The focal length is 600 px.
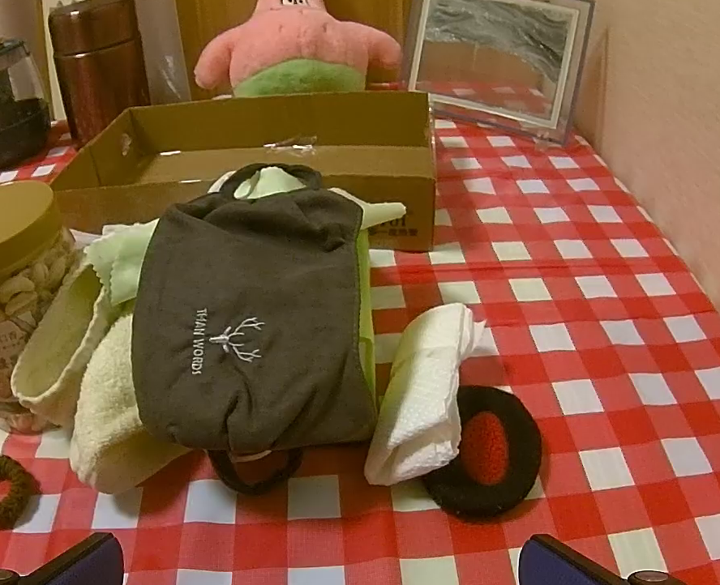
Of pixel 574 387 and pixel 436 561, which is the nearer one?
pixel 436 561

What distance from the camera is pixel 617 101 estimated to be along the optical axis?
1.980 feet

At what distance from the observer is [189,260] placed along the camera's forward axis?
0.980ft

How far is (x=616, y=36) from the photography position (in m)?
0.583

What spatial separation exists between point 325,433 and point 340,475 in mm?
61

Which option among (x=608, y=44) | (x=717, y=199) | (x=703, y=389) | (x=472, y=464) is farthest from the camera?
(x=608, y=44)

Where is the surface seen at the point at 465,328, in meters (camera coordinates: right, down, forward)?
(0.061, 0.020, 0.348)

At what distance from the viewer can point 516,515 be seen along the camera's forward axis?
0.289 meters

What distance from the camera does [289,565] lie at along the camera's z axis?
270 millimetres

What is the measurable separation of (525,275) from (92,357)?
31.6 cm

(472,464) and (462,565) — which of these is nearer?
(462,565)

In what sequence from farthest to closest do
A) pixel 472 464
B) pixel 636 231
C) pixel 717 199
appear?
pixel 636 231, pixel 717 199, pixel 472 464

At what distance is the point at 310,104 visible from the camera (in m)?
0.633

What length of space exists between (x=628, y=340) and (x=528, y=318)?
0.074 metres

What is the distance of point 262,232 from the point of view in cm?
31.8

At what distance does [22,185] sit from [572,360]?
37.2 centimetres

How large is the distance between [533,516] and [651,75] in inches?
17.67

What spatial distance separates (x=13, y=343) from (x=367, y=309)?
205mm

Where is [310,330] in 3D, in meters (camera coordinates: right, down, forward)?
(-0.022, 0.017, 0.276)

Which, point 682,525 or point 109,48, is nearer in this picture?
point 682,525

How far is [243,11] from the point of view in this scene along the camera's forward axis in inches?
29.96

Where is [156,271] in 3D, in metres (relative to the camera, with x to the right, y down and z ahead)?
(-0.104, -0.013, 0.301)

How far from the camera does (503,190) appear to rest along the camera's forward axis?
1.867 feet
